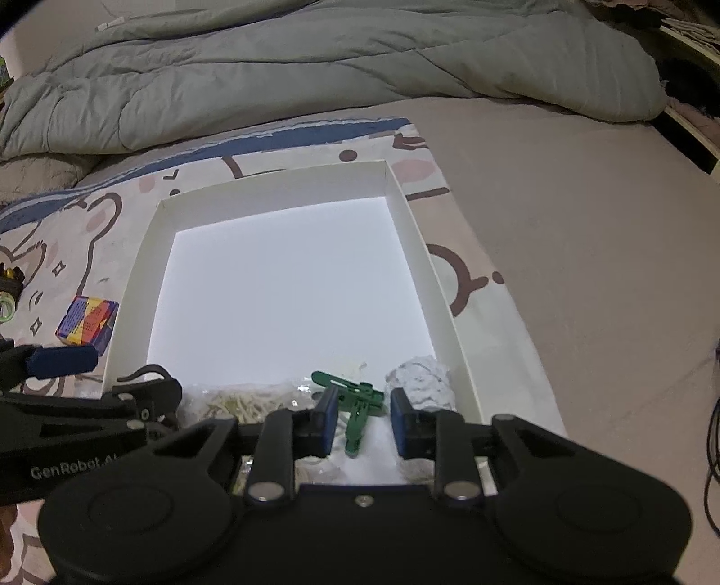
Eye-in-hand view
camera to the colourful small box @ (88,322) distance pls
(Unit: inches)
10.7in
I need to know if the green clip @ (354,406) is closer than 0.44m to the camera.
yes
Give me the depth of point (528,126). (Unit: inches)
21.0in
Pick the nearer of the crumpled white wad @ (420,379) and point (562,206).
the crumpled white wad @ (420,379)
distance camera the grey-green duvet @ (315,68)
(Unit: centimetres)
50.5cm
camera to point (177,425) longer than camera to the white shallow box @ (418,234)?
no
